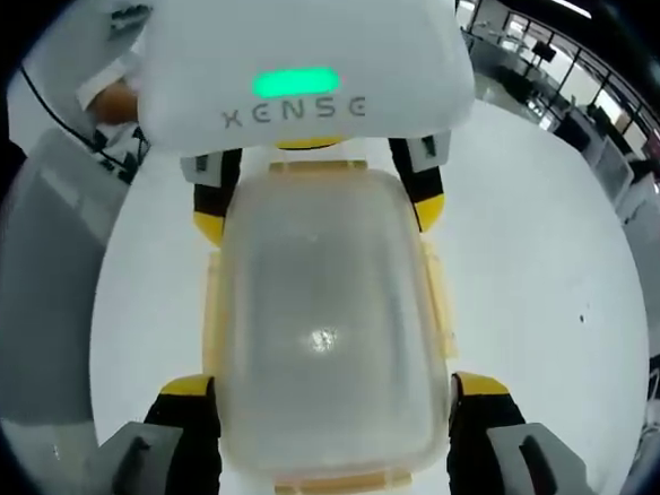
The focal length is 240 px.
Say the depth of the point at (471, 405).
A) 69 mm
B) 127 mm
Answer: A
Give me the depth of the point at (415, 262).
A) 137 mm
B) 93 mm
Answer: A
Work out how far the point at (528, 355) is from the camera's viewpoint.
A) 159 mm
B) 77 mm
C) 683 mm
D) 330 mm
Answer: A
what's the real distance the point at (383, 384) to the point at (439, 396)
A) 16 mm
B) 74 mm
C) 161 mm
D) 34 mm
Answer: D
Report the depth value at the point at (394, 205).
A) 148 mm
B) 86 mm
C) 29 mm
D) 50 mm
Answer: A
